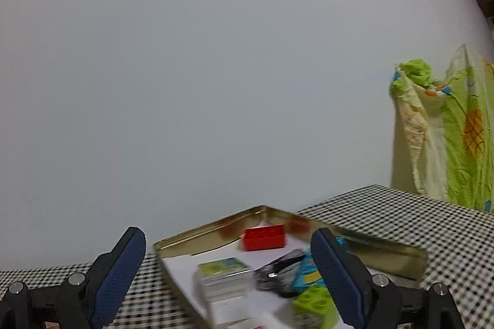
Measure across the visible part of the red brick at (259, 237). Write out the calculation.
True span ≈ 6.1 cm
Edges: (242, 240), (285, 235)
Apparent span = sqrt((285 - 242)^2 + (240 - 235)^2) = 43 px
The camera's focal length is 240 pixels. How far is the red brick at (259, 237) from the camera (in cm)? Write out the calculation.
Depth = focal length * true span / apparent span = 240 * 6.1 / 43 = 34.0 cm
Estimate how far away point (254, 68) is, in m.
0.40
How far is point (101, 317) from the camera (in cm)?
6.0
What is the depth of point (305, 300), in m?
0.15
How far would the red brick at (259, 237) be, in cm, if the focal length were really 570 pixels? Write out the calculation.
Depth = focal length * true span / apparent span = 570 * 6.1 / 43 = 80.9 cm
